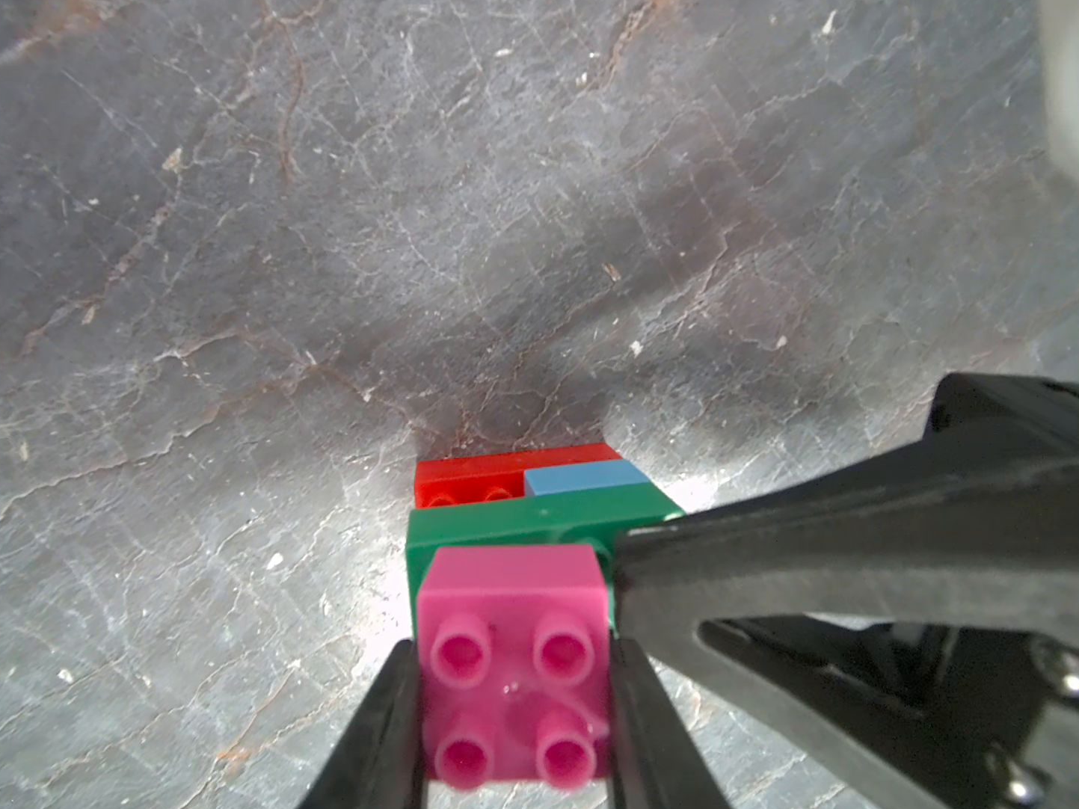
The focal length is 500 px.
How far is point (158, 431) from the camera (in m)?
0.147
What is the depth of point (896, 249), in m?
0.173
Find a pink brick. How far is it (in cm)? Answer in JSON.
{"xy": [511, 603], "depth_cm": 8.2}
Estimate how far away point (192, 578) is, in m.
0.155
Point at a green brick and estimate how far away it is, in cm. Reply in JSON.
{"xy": [585, 515], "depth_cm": 11.4}
